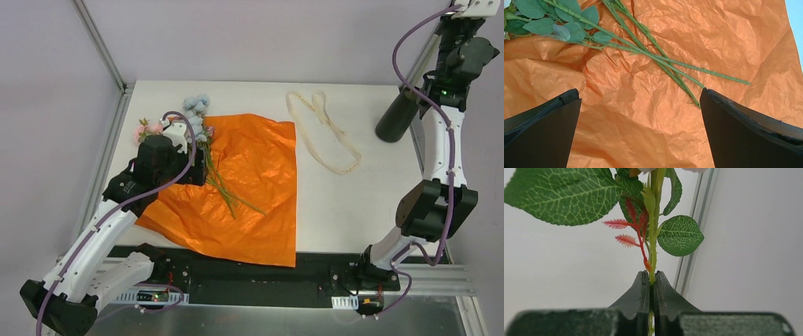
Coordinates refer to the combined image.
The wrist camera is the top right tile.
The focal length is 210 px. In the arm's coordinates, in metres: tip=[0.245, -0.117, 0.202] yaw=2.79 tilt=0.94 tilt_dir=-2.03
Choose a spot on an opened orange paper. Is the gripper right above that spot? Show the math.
Opened orange paper: at (695, 2)
Going straight down, the gripper lands at: (625, 85)
Offset right in the image ≈ 0.118 m
Offset up in the image ≈ 0.140 m
Image right, in the arm's axes = (cos(yaw), sin(yaw)) = (cos(2.79), sin(2.79)) = (-0.939, 0.344)
Image up, in the arm's axes = (-sin(yaw), cos(yaw)) = (-0.344, -0.939)
Move = offset right * image right + offset up * image up = 0.118 * (-0.939, 0.344) + 0.140 * (-0.344, -0.939) = (-0.159, -0.091) m
Goal = tip + move = (0.245, -0.117) + (-0.159, -0.091) = (0.086, -0.208) m
Length of the move = sqrt((-0.159)^2 + (-0.091)^2) = 0.183 m
Lined up (within 0.02 m)? 0.183 >= 0.02, so no
